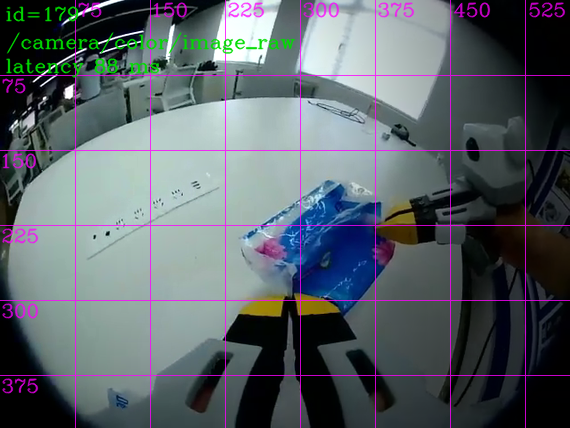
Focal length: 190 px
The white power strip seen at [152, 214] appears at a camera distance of 10.0 inches.
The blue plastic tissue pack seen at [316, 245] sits 5.4 inches from the camera.
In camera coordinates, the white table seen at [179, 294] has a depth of 7.3 inches.
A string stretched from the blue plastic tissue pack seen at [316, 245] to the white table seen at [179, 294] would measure 7.1 inches.
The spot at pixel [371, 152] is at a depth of 27.1 inches.
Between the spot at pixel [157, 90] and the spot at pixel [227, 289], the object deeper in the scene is the spot at pixel [157, 90].
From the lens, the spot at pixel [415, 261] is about 12.4 inches away.
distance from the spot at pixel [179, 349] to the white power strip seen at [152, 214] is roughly 8.5 inches
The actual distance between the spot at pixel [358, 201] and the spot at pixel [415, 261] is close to 10.0 inches.
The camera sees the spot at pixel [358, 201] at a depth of 7.2 inches.
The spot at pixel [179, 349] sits 5.4 inches from the camera.
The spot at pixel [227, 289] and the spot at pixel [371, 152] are 28.2 inches apart.
